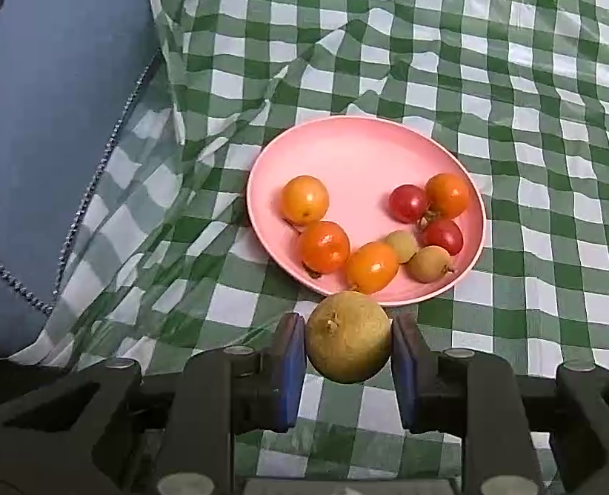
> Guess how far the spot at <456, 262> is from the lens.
It's roughly 429 millimeters from the lens.
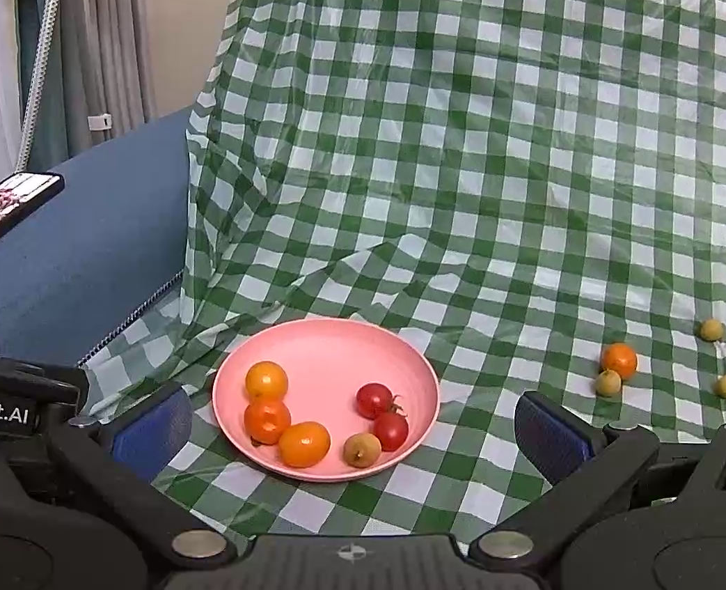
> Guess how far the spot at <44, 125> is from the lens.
It's roughly 828 millimeters from the lens.
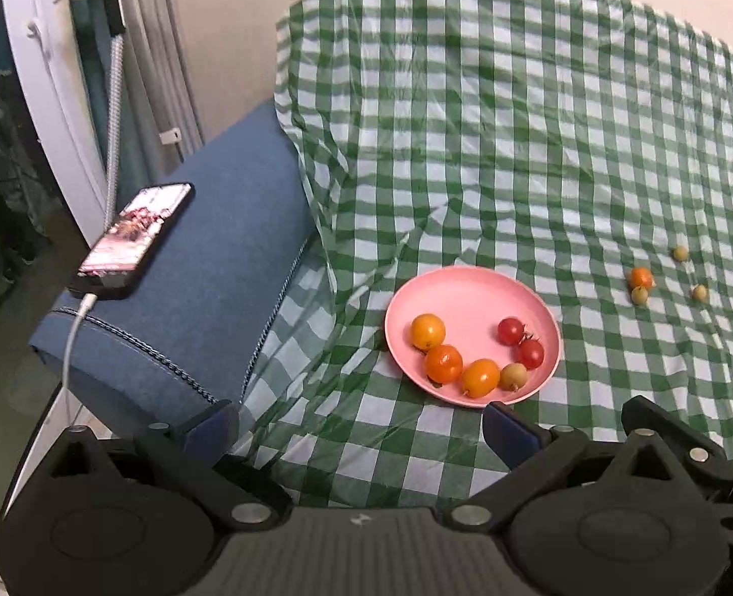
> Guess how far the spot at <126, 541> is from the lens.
It's roughly 42 millimeters from the lens.
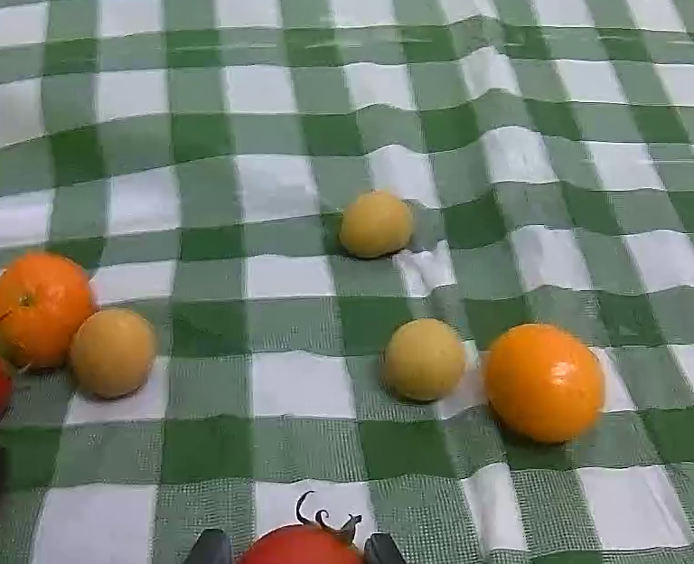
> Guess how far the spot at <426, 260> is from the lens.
It's roughly 269 millimeters from the lens.
